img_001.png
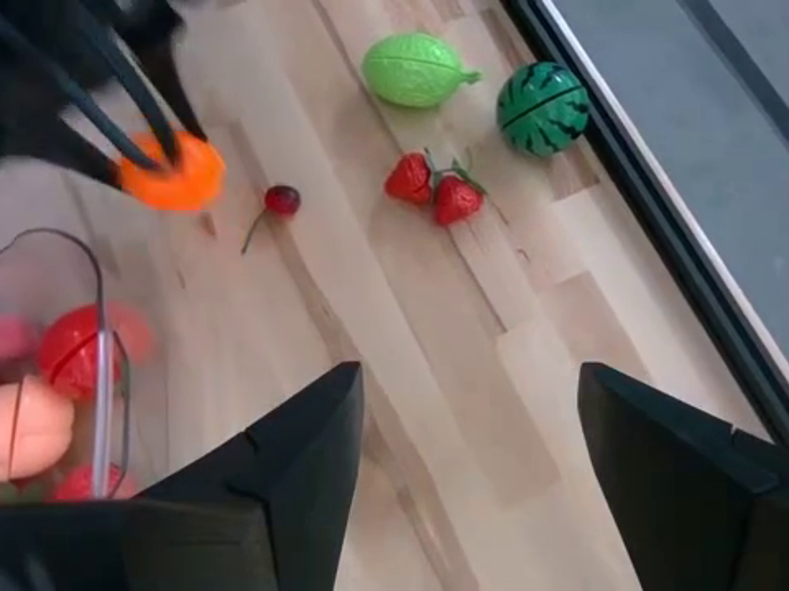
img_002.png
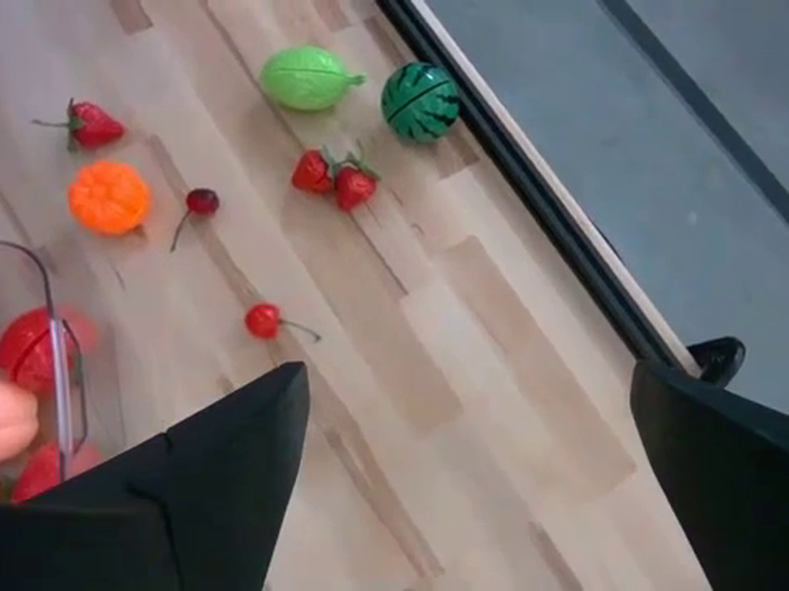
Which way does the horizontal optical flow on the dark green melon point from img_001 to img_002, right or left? Left
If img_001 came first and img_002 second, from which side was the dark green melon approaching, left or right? Right
